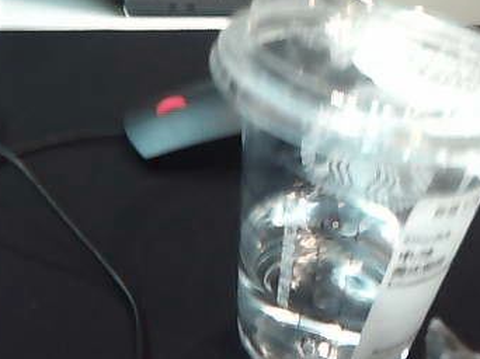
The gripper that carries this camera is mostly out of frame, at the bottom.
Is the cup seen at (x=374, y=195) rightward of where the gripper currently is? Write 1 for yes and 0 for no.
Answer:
1
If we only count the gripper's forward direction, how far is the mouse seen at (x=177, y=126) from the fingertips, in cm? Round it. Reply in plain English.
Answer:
Along the gripper's pointing direction, the mouse seen at (x=177, y=126) lies ahead of the fingertips by 20 centimeters.
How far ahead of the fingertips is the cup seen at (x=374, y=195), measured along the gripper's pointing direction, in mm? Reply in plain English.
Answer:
In the pointing direction, the distance still to close between the jaws and the cup seen at (x=374, y=195) is 60 millimeters.
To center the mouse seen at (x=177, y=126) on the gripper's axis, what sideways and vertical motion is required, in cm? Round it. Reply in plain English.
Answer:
The sideways and vertical offset from the gripper's axis to the mouse seen at (x=177, y=126) is 2 centimeters left and 8 centimeters down.
